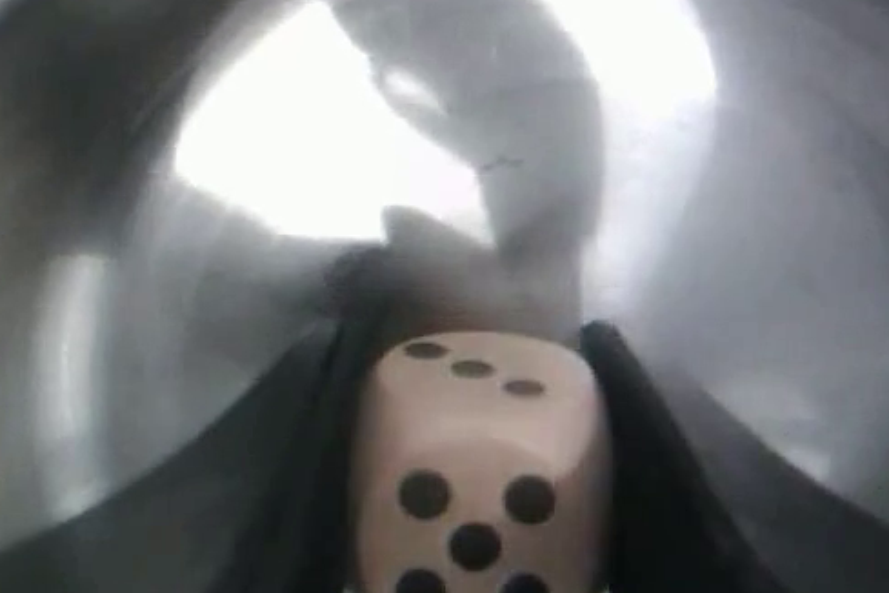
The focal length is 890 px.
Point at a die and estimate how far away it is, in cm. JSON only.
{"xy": [482, 461], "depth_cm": 8.4}
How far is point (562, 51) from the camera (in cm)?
11.9
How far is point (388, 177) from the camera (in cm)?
12.4
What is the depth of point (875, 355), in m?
0.128
